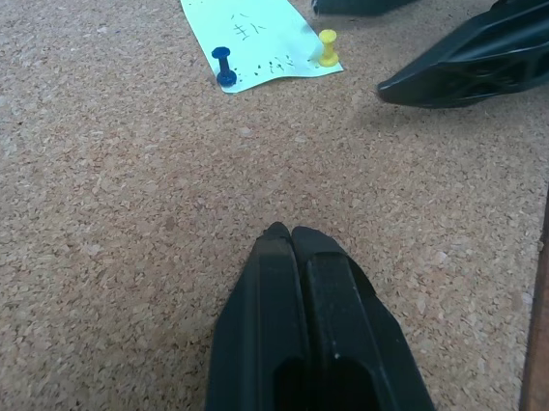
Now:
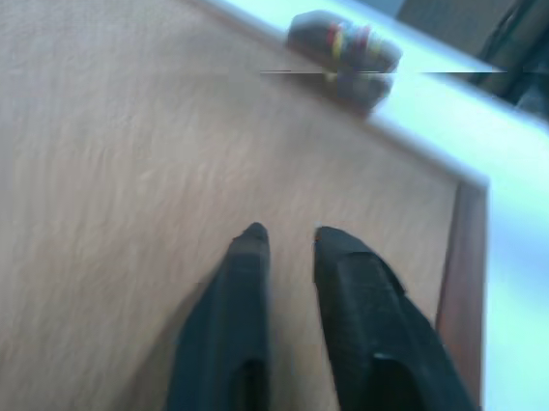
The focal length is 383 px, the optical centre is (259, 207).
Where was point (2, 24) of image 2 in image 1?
out of view
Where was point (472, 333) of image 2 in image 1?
out of view
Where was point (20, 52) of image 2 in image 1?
out of view
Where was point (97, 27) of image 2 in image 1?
out of view
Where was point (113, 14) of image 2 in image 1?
out of view
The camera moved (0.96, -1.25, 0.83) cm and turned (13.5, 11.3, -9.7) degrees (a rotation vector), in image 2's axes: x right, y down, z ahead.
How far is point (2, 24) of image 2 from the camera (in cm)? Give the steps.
Same point in image 1: out of view, so can't triangulate
Estimated depth ~ 17.2 cm
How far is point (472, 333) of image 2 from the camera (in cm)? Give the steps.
Same point in image 1: out of view, so can't triangulate
Estimated depth ~ 14.3 cm
